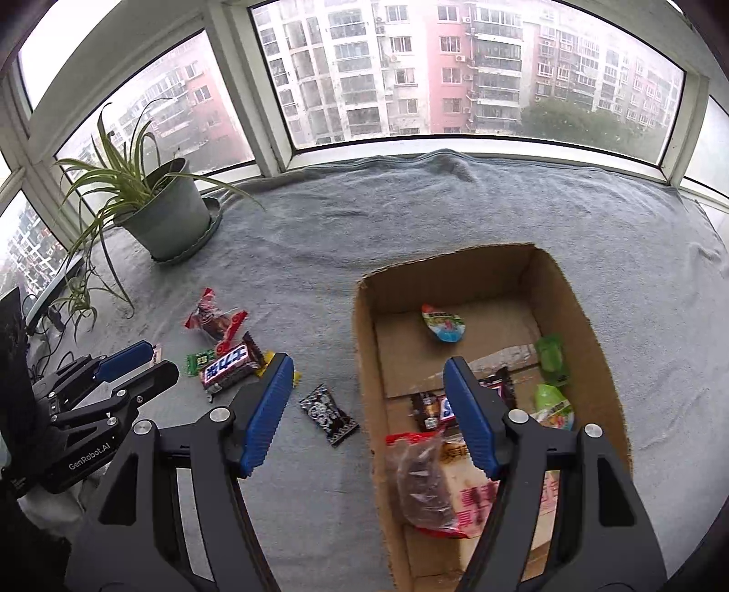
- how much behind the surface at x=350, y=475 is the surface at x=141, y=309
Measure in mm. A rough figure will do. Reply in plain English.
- Something like 141 millimetres.
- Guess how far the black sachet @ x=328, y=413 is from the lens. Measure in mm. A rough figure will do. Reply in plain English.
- It's roughly 212 millimetres from the lens.
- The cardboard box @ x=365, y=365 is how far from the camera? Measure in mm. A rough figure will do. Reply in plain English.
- It's about 186 millimetres away.
